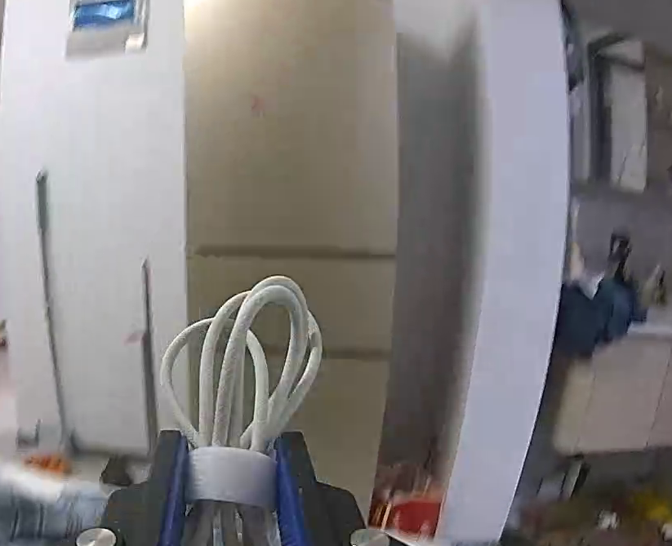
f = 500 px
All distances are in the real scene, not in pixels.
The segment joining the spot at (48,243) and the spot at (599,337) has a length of 1.9 m.
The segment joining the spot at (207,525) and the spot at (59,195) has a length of 1.9 m.
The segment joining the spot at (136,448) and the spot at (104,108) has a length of 1.3 m.
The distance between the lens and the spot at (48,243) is 1.7 m.
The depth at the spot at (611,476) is 1.9 m.
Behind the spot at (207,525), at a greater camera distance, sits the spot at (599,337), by 1.2 m.
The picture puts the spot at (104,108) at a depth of 1.6 m.
